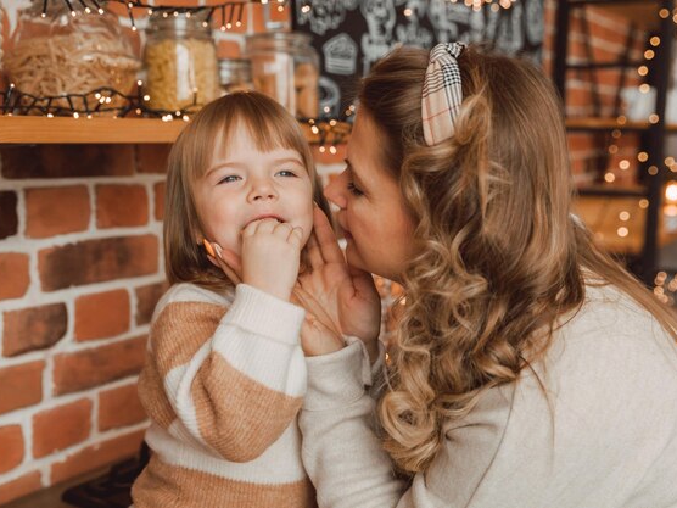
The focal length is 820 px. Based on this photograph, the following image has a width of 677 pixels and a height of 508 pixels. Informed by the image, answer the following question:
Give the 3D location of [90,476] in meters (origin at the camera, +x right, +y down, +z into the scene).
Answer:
(-0.46, 0.41, 1.49)

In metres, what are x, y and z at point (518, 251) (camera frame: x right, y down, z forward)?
(0.23, 0.00, 1.03)

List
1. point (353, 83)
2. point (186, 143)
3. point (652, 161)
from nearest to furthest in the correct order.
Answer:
point (186, 143) → point (353, 83) → point (652, 161)

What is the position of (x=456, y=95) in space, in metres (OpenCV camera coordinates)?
(0.15, -0.20, 1.01)

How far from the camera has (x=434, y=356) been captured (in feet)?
3.56

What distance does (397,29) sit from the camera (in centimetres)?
224

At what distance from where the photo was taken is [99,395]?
1527 mm

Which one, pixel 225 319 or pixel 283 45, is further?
pixel 283 45

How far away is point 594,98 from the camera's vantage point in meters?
3.43

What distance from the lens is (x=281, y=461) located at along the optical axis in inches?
47.4

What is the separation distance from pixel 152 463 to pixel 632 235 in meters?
2.23

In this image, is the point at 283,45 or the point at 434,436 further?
the point at 283,45

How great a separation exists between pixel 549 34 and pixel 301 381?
8.00 ft

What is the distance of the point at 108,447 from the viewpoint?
1.56 meters

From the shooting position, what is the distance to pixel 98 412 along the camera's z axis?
5.01 ft

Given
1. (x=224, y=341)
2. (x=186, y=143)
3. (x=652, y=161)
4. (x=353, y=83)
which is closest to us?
(x=224, y=341)

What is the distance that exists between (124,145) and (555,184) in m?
0.84

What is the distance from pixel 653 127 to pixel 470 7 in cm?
80

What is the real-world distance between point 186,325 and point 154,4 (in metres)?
0.67

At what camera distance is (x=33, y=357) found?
1397 millimetres

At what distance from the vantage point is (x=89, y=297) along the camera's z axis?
58.1 inches

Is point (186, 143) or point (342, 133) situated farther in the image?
point (342, 133)

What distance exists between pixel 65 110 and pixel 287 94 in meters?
0.52
